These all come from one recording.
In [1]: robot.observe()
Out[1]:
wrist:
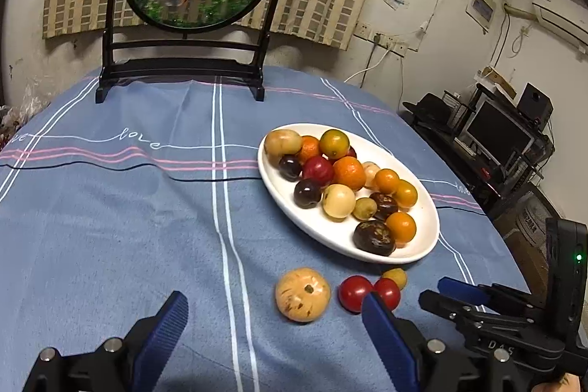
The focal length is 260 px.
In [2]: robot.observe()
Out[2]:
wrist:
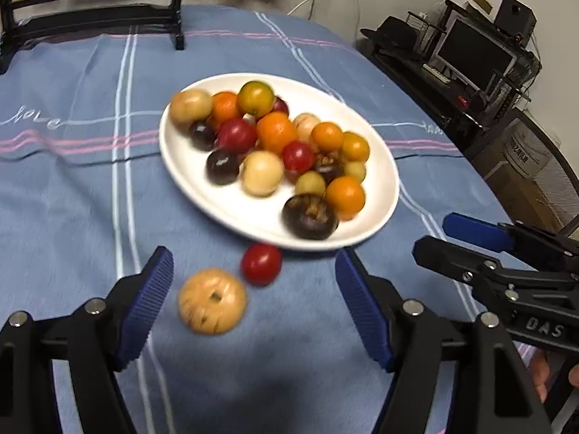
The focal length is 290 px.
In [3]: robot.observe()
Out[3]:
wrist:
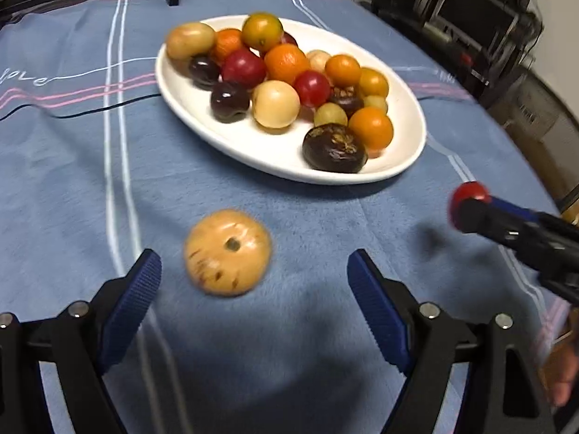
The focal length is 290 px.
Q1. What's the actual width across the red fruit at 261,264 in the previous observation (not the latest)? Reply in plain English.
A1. Edge to edge, the red fruit at 261,264 in the previous observation (not the latest) spans 30 millimetres.

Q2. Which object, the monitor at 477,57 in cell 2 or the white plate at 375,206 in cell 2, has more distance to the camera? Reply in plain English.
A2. Between the monitor at 477,57 in cell 2 and the white plate at 375,206 in cell 2, the greater distance from the camera belongs to the monitor.

